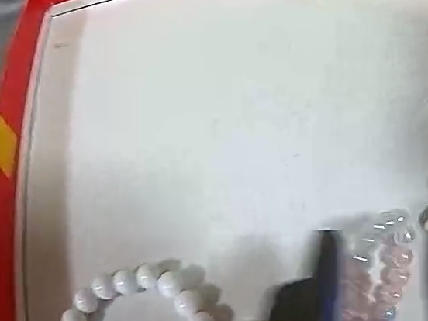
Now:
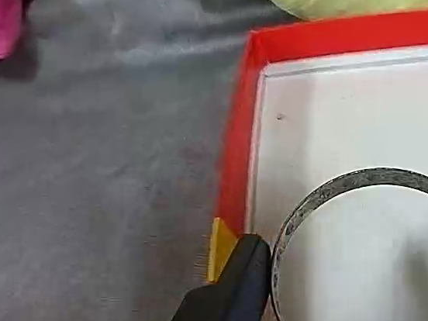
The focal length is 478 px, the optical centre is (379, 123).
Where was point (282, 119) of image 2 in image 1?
[60, 46]
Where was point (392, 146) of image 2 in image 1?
[139, 53]
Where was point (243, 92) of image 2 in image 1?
[25, 28]
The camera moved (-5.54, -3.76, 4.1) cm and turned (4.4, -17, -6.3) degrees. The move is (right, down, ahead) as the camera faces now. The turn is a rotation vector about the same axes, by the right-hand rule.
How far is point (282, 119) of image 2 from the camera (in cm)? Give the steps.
In image 1: (60, 46)
Lens distortion: too large to triangulate
Depth by eye ~ 22.9 cm
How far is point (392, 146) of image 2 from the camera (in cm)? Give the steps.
In image 1: (139, 53)
Lens distortion: too large to triangulate
Depth by eye ~ 21.2 cm
